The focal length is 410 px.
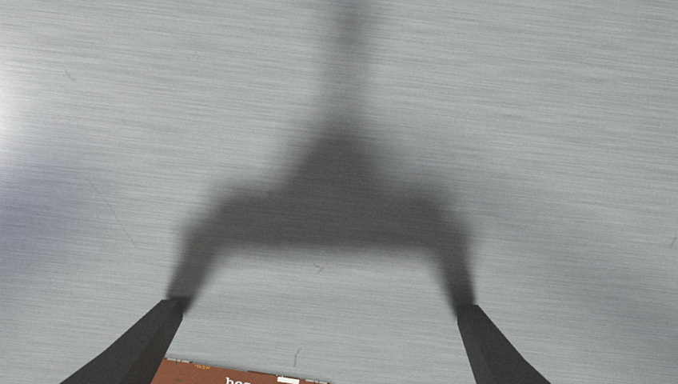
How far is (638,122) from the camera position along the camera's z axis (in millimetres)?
124

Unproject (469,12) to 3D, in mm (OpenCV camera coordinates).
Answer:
(36, -50, 114)

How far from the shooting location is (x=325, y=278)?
14.7 centimetres

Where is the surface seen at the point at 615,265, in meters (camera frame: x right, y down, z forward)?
(0.095, 0.025, 0.142)

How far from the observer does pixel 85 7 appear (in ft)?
0.380

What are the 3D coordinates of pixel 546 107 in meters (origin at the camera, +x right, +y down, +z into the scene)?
(0.062, -0.025, 0.123)

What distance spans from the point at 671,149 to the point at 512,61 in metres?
0.058

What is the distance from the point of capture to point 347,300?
15.0 centimetres

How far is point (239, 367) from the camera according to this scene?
16.3 centimetres

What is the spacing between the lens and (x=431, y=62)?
11.9 centimetres

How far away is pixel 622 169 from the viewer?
0.129 metres

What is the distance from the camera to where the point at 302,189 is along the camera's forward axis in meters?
0.134

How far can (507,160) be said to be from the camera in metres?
0.129
